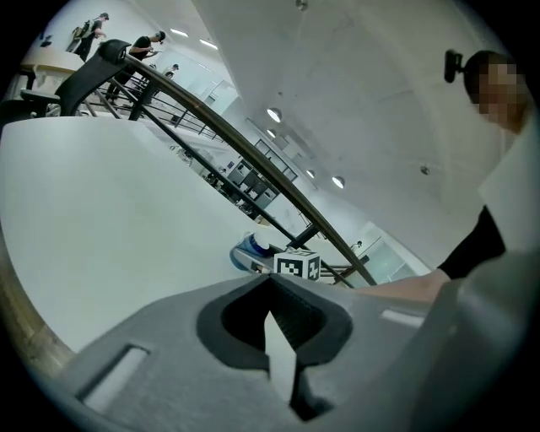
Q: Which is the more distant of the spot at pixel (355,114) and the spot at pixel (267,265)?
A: The spot at pixel (355,114)
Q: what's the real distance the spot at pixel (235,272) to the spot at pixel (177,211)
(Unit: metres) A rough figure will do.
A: Around 0.23 m
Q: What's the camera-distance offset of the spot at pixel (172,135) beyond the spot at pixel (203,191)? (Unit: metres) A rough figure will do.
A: Around 0.07 m
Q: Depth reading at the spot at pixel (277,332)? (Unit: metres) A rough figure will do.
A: Around 0.24 m
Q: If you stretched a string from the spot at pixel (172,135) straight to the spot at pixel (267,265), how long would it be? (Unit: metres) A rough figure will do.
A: Around 0.83 m
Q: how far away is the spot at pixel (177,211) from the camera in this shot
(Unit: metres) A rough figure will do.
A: Around 0.30 m
